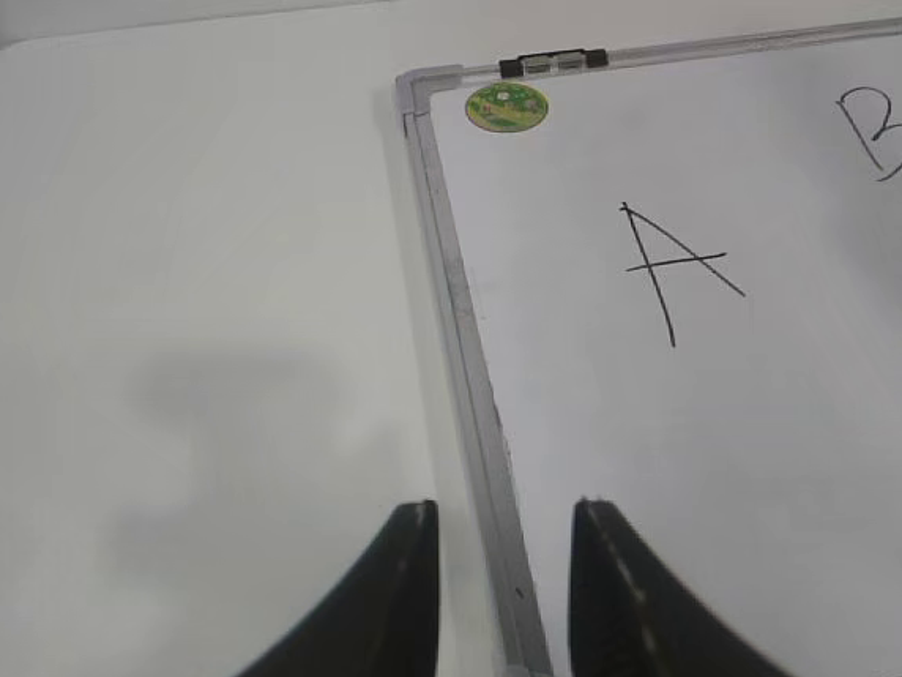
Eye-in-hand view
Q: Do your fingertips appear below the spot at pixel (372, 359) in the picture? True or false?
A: true
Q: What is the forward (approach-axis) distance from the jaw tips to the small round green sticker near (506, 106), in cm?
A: 44.3 cm
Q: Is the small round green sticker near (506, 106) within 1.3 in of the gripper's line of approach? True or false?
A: false
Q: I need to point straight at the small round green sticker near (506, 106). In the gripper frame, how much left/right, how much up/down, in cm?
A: right: 0.5 cm; up: 4.3 cm
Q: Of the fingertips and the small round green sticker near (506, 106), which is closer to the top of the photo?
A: the small round green sticker near (506, 106)
